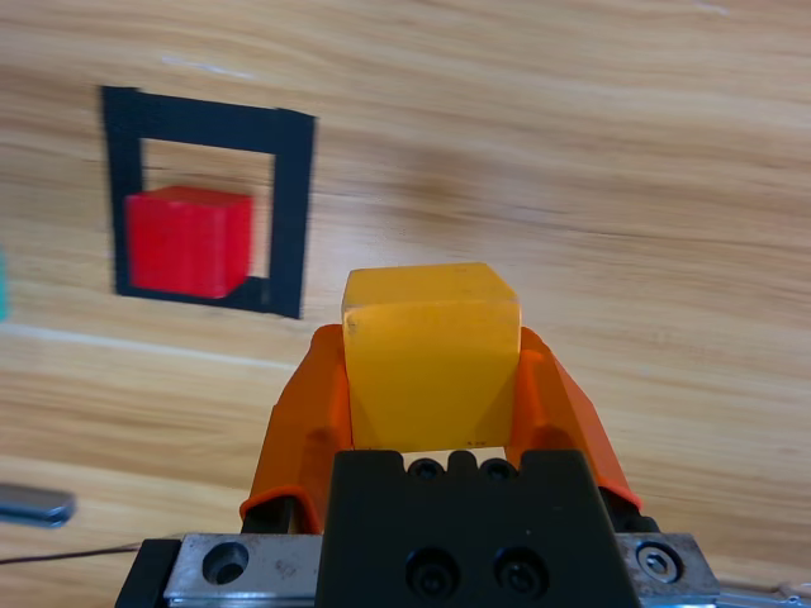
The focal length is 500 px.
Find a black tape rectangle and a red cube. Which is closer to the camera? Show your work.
Black tape rectangle: at (293, 217), depth ≈ 24.5 cm
Red cube: at (185, 241), depth ≈ 21.0 cm
Compare the depths: 21.0 < 24.5
Closer to the camera: red cube
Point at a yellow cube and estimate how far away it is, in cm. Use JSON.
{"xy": [430, 343], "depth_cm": 11.5}
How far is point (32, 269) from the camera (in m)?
0.261
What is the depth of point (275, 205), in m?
0.243
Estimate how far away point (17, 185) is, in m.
0.245
